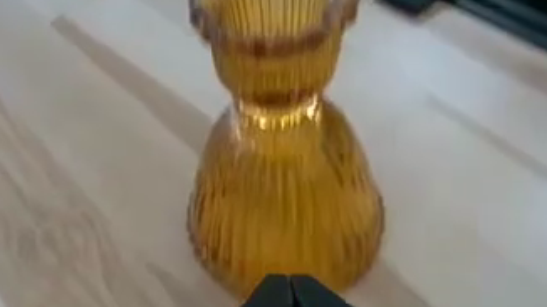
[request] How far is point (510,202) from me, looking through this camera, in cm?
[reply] 20.8 cm
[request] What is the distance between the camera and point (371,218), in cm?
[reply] 18.6 cm
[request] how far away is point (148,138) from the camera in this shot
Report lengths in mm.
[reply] 238 mm
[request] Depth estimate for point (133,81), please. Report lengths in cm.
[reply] 26.4 cm
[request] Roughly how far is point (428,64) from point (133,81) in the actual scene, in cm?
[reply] 13.9 cm
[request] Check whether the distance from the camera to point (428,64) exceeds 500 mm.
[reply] no
